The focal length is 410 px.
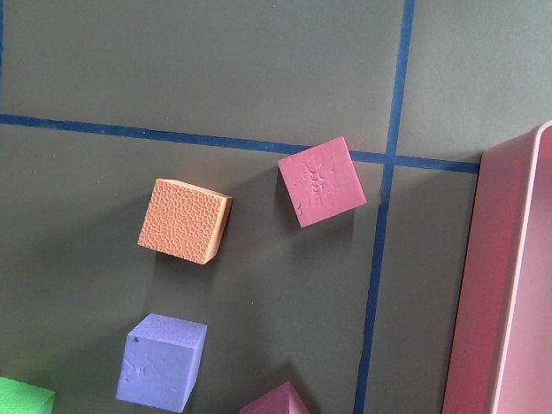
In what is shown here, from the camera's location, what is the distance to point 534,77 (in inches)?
15.50

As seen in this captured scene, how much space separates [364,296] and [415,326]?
0.059 m

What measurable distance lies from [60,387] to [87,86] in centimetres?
30.8

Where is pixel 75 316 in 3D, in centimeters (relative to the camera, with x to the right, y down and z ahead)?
(-20.4, 11.1, 41.8)

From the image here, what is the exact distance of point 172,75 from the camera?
405mm

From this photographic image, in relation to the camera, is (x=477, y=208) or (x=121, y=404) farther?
(x=121, y=404)

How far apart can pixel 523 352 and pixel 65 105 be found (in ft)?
1.701

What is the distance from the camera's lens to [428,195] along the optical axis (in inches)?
15.84

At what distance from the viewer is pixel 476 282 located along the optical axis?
0.370 metres

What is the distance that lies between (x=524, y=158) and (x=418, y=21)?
0.568 feet

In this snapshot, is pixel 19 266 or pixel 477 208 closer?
pixel 477 208

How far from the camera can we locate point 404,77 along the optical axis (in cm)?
39.8

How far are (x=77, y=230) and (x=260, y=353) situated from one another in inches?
8.77

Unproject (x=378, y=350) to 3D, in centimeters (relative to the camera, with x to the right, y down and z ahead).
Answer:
(10.3, 14.4, 41.0)

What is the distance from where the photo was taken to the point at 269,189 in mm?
407

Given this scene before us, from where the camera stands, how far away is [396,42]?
0.397 meters

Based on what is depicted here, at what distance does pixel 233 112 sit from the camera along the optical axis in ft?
1.328

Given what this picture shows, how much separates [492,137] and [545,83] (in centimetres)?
7.3

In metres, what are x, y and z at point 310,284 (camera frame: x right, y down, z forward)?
(0.035, 0.078, 0.409)

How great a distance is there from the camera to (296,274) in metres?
0.410
